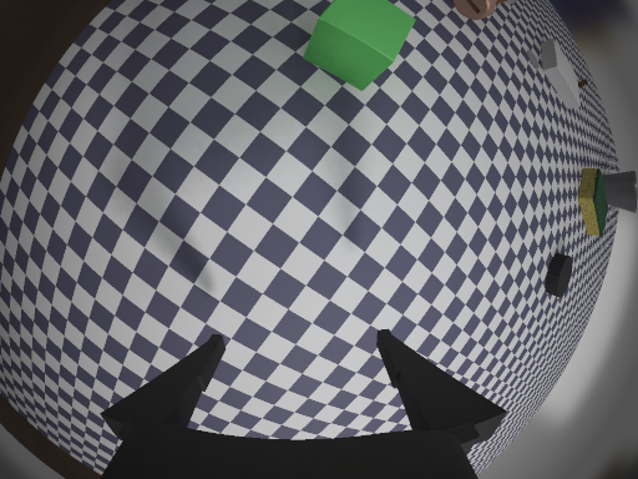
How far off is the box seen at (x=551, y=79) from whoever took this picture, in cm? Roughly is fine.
17cm
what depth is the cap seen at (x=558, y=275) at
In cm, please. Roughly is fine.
19cm
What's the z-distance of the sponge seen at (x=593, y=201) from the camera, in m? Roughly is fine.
0.19m
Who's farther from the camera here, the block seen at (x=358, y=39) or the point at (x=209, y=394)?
the point at (x=209, y=394)
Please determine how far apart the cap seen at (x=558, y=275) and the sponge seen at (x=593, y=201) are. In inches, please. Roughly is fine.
6in
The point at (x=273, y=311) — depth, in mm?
138mm
